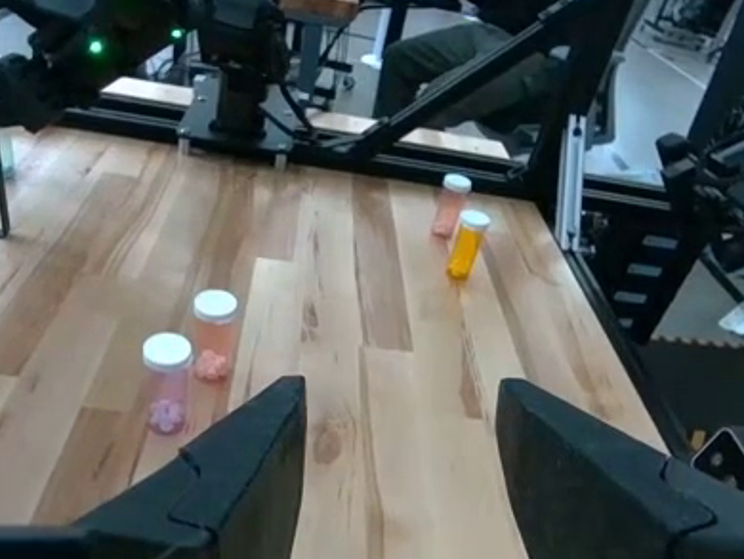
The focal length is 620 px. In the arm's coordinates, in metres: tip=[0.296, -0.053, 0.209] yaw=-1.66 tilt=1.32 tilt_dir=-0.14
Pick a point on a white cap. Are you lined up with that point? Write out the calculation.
White cap: at (168, 350)
Going straight down, the gripper lands: below the picture
Error right in the picture ≈ -0.088 m
Error up in the picture ≈ 0.189 m
Picture right, in the arm's axes = (cos(yaw), sin(yaw)) = (cos(-1.66), sin(-1.66)) = (-0.089, -0.996)
Picture up, in the arm's axes = (-sin(yaw), cos(yaw)) = (0.996, -0.089)
Move = error right × picture right + error up × picture up = -0.088 × (-0.089, -0.996) + 0.189 × (0.996, -0.089) = (0.196, 0.071) m
New position = tip + move = (0.296, -0.053) + (0.196, 0.071) = (0.492, 0.018) m
Length of the move = √(0.196² + 0.071²) = 0.208 m
Lined up (within 0.02 m)? 0.208 ≥ 0.02, so no
